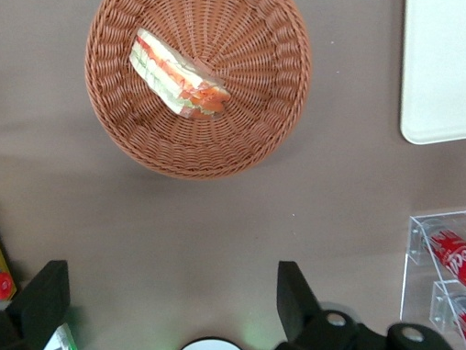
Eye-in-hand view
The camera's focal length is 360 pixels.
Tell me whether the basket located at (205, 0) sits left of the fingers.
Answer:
no
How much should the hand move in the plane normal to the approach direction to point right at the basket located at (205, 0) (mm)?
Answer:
It's 18 mm to the right and 201 mm up.
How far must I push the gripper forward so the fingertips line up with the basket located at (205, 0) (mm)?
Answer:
Looks like 351 mm.
